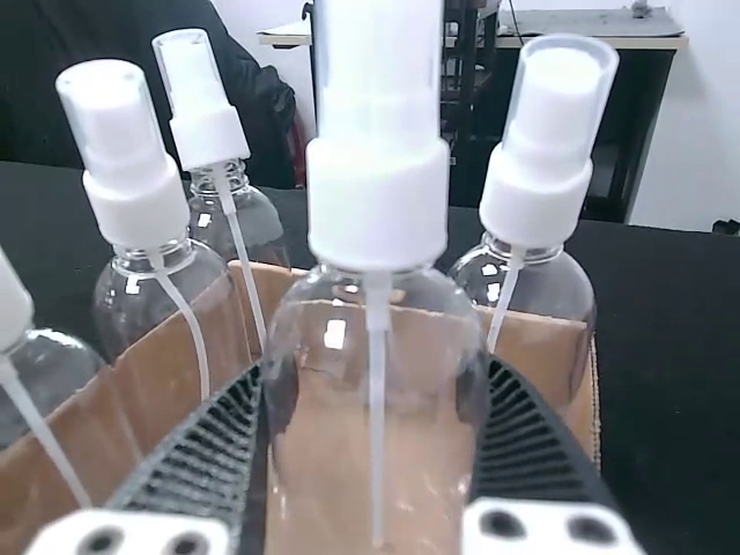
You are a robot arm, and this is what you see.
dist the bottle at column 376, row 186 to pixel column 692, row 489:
18.1 cm
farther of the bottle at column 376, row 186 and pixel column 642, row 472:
Pixel column 642, row 472
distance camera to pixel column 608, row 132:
161.8 cm
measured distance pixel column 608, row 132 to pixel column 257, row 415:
175.0 cm
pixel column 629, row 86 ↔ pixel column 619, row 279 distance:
145.8 cm
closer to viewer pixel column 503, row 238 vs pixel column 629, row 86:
Pixel column 503, row 238
